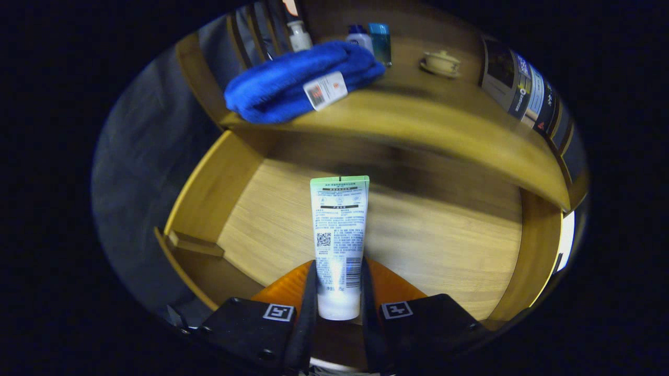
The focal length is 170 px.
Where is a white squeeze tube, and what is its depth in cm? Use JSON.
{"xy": [340, 192], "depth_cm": 11.7}
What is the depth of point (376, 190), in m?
0.270
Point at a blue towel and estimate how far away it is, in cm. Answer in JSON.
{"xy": [265, 97], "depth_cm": 12.5}
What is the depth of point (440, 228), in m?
0.221
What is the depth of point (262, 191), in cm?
30.3
